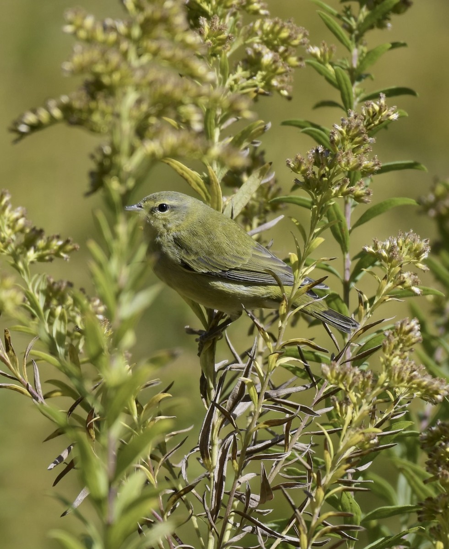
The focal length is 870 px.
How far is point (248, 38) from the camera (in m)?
0.280
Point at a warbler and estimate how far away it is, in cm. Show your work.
Position in the image: (219, 260)
Edge pixels: (126, 207), (348, 332)
Apparent span = √((348 - 126)² + (332 - 207)²) = 255 px
True span ≈ 11.2 cm
Distance = focal length × true span / apparent span = 870 × 11.2 / 255 = 38.2 cm
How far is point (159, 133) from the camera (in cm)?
19.6
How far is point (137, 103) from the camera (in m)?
0.197
